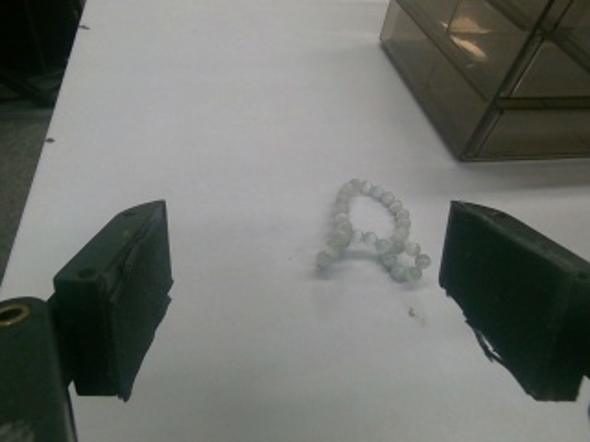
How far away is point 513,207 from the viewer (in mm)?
203

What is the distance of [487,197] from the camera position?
8.06 inches

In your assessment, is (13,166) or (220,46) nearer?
(220,46)

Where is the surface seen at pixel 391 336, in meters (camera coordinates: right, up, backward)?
(0.035, -0.042, -0.149)

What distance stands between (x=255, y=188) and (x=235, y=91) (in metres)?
0.084

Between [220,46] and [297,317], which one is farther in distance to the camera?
[220,46]

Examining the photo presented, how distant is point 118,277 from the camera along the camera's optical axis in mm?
67

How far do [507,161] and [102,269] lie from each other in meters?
0.222

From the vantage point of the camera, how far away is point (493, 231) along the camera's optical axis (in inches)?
3.39

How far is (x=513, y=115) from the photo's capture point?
7.79 inches

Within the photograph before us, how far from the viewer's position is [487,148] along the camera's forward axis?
0.700ft

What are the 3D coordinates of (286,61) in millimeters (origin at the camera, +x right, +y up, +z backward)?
(-6, 108, -272)

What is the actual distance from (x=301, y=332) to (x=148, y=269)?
7.9cm

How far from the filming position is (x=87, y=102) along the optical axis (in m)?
0.219

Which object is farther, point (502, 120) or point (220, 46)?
point (220, 46)

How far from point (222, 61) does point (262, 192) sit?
12.4 centimetres

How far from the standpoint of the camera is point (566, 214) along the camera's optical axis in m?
0.204

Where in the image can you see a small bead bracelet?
(373, 229)
